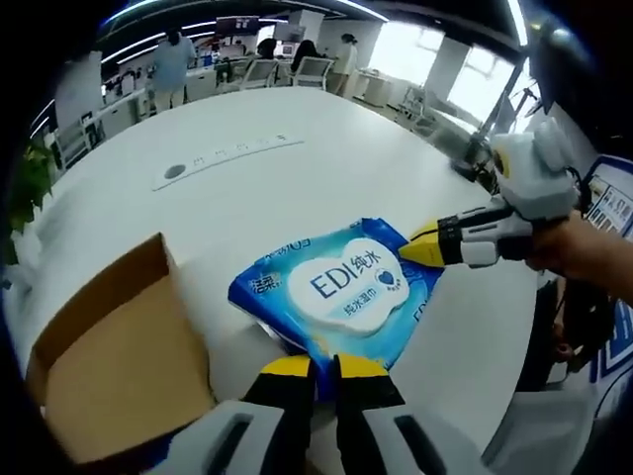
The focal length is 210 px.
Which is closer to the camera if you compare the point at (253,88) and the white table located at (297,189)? The white table located at (297,189)
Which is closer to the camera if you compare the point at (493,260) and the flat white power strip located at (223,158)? The point at (493,260)
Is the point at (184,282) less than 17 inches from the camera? Yes
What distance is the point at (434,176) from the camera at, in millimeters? ~404 millimeters
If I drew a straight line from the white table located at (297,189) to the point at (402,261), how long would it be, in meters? ~0.171 meters
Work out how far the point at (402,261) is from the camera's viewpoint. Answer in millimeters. ~190 millimeters
